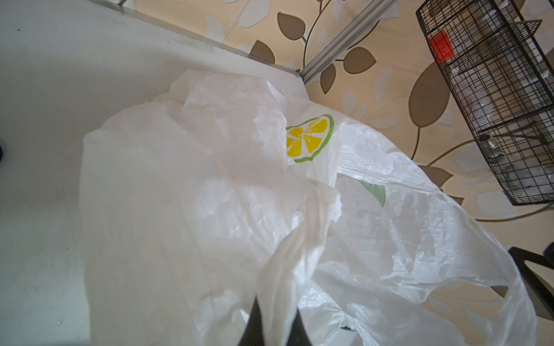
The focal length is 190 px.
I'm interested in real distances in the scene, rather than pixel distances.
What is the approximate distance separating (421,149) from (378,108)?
152 mm

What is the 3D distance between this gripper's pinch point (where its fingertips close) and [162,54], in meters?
0.39

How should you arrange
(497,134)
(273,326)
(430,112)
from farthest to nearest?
1. (430,112)
2. (497,134)
3. (273,326)

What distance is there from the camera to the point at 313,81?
691mm

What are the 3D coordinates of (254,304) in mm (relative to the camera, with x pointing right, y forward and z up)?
(-8, 71, -46)

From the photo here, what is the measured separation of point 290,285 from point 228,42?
529mm

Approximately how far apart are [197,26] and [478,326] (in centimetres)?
90.7

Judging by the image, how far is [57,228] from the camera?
193mm

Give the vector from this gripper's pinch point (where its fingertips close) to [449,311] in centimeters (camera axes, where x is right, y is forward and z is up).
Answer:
(44.7, 40.1, -28.4)

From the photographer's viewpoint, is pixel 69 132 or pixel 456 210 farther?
pixel 69 132

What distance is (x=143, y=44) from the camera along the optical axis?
0.32 metres

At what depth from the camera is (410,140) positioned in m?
0.52

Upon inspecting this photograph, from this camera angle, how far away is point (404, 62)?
502 mm

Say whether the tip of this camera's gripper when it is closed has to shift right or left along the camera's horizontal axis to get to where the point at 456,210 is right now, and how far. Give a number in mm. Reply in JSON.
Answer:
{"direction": "right", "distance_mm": 185}

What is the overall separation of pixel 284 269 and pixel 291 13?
543mm

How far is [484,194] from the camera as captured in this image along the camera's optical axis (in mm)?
429

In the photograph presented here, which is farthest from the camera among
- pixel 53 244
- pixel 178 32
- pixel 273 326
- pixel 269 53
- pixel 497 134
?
pixel 269 53

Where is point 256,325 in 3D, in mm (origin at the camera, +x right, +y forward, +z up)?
(-6, 62, -46)

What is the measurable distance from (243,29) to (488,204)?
0.67 meters

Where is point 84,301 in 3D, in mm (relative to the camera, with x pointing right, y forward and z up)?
(-189, 189, -118)

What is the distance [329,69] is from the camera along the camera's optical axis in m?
0.65

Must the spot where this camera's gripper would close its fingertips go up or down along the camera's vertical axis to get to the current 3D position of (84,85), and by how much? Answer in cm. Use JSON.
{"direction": "up", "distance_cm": 15.5}

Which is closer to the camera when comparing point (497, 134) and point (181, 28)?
point (497, 134)

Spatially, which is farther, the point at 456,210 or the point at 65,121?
the point at 65,121

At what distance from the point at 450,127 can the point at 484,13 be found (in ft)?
0.67

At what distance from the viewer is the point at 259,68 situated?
0.51m

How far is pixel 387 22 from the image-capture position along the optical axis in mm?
516
